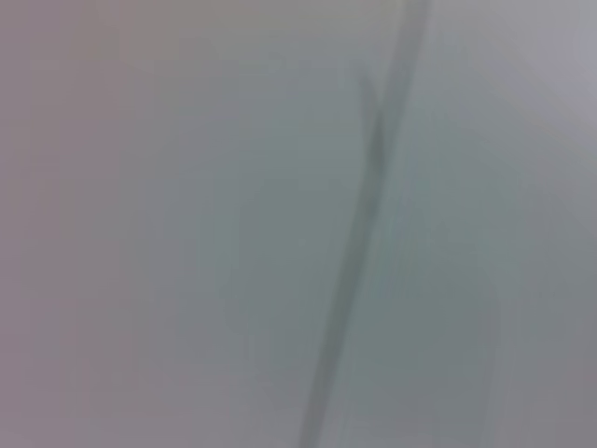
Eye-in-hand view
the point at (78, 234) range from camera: 222 mm
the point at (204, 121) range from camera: 241 mm
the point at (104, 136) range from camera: 226 mm
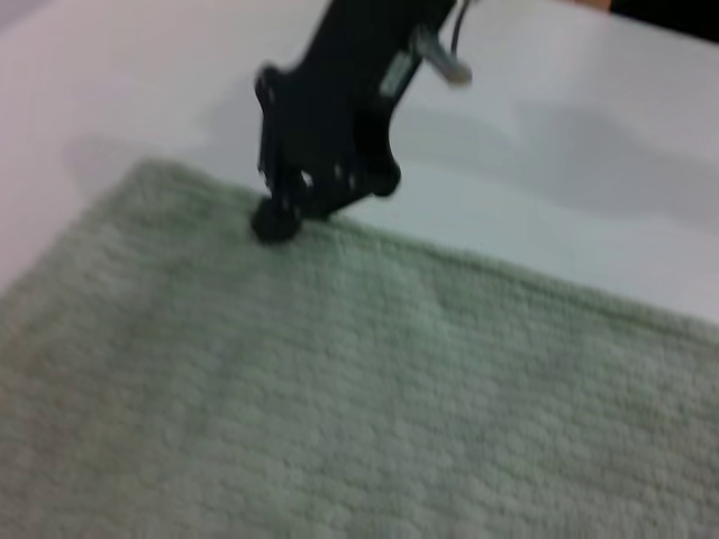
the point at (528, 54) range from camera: 525 mm
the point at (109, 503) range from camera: 230 mm
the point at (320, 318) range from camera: 301 mm
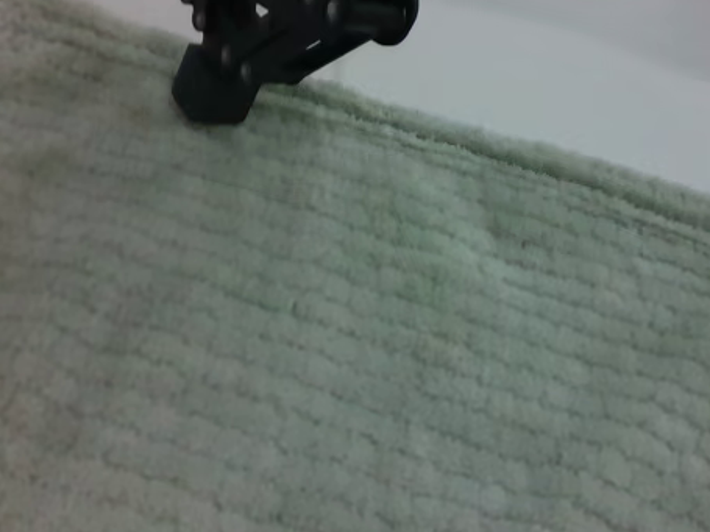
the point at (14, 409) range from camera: 208 mm
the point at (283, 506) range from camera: 203 mm
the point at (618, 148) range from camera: 298 mm
